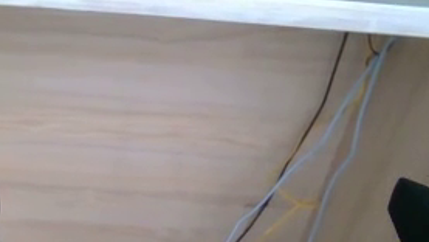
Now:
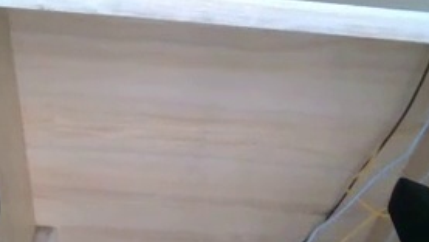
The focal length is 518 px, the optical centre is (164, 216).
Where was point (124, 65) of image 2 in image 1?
[37, 58]
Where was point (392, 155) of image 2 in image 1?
[311, 146]
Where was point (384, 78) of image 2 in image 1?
[297, 68]
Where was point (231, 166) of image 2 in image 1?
[157, 159]
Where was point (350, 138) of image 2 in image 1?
[272, 130]
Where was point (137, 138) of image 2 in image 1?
[60, 131]
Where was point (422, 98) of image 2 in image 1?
[336, 88]
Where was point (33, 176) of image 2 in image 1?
out of view
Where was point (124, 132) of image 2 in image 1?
[46, 125]
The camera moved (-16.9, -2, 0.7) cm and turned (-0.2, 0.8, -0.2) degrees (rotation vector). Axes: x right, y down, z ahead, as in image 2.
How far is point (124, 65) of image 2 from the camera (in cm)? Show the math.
In image 1: (37, 58)
Lens distortion: small
With the camera's turn undone = (37, 58) rotated by (0.2, -0.8, 0.2) degrees = (30, 55)
Shift in x = 30 - 124 = -94 px
Pixels from centre = 30 - 164 = -134 px
Depth = (focal length · move right - pixels from centre · move ahead) / shift = (518 · (-16.9) - (-134) · 0.7) / (-94) = (-8754.2 - (-93.8)) / (-94) = -8660.4 / (-94) = 92.1 cm
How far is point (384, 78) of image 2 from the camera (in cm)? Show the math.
In image 1: (297, 68)
Lens distortion: small
With the camera's turn undone = (297, 68) rotated by (0.2, -0.8, 0.2) degrees = (290, 67)
Shift in x = 290 - 384 = -94 px
Pixels from centre = 290 - 164 = 126 px
Depth = (focal length · move right - pixels from centre · move ahead) / shift = (518 · (-16.9) - 126 · 0.7) / (-94) = (-8754.2 - 88.2) / (-94) = -8842.4 / (-94) = 94.1 cm
